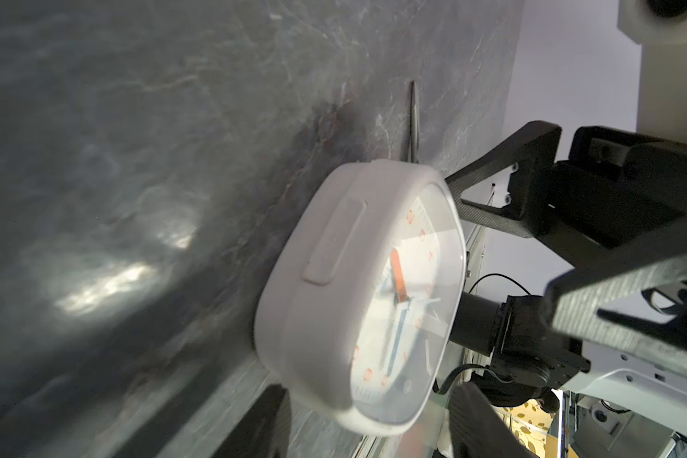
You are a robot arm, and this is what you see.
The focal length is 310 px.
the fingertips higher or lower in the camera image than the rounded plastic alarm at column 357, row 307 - lower
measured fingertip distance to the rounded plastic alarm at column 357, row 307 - 3 cm
